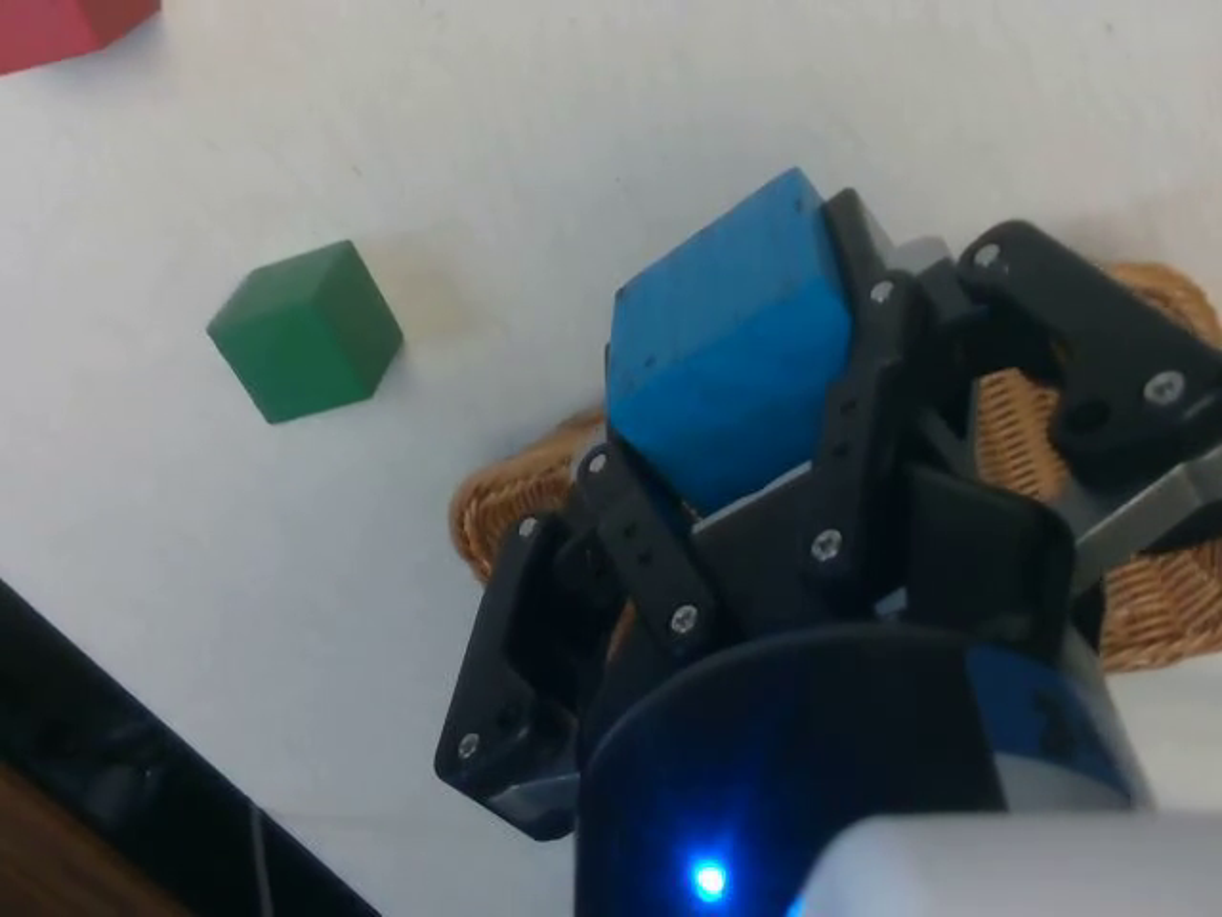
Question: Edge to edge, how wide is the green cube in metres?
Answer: 0.069

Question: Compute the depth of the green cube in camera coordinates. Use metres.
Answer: 0.447

